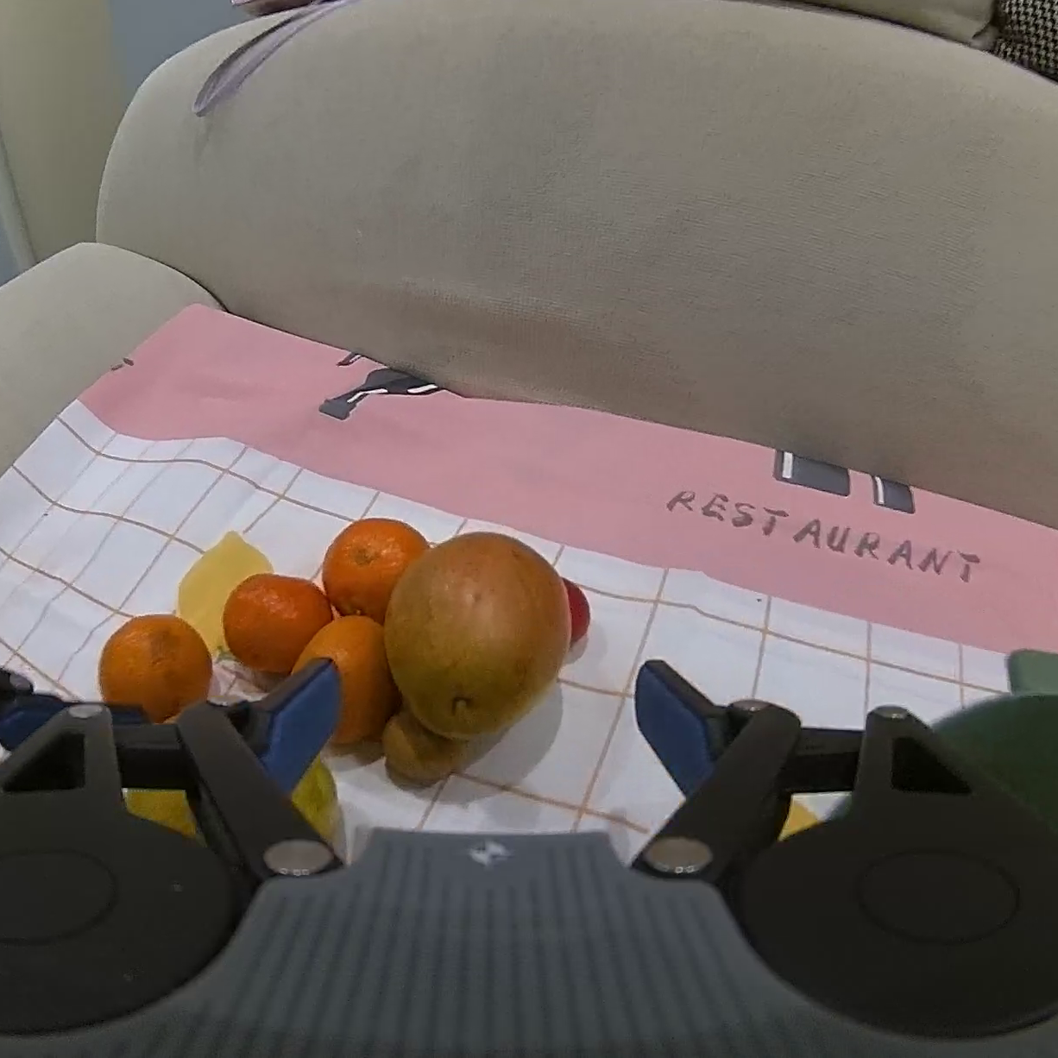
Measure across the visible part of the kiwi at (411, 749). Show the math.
True size ≈ 2.7 cm
Edges: (383, 733), (453, 773)
Size in the image = sqrt((453 - 383)^2 + (773 - 733)^2) = 81 px
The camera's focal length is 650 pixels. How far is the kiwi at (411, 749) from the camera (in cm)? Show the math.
Depth = focal length * true size / size in the image = 650 * 2.7 / 81 = 21.7 cm
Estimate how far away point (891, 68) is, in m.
0.246
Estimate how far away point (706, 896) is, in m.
0.048
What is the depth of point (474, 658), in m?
0.181
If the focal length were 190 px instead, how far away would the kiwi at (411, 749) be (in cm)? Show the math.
Depth = focal length * true size / size in the image = 190 * 2.7 / 81 = 6.3 cm
